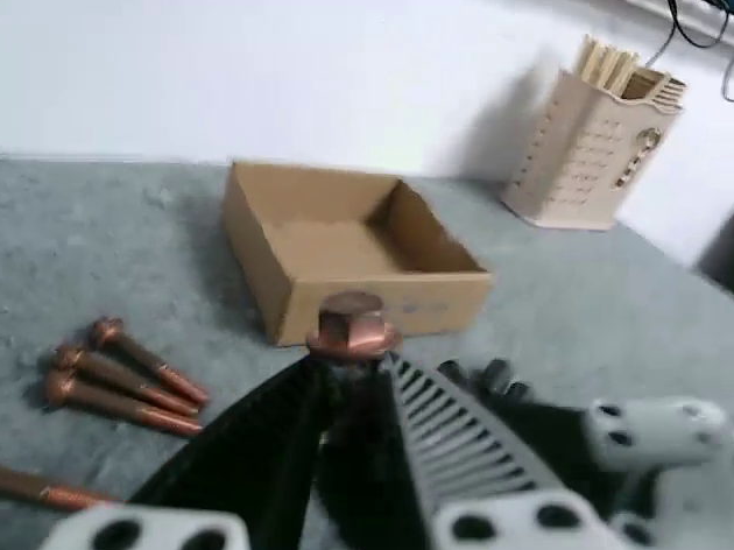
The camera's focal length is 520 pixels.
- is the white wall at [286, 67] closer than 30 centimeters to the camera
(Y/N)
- N.
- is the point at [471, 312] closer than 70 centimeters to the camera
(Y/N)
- Y.
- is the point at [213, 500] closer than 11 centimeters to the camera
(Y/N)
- Y.
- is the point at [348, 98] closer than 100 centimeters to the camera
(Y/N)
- Y.
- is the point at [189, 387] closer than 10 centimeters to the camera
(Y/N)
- N.
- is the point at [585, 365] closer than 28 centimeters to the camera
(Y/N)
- N.
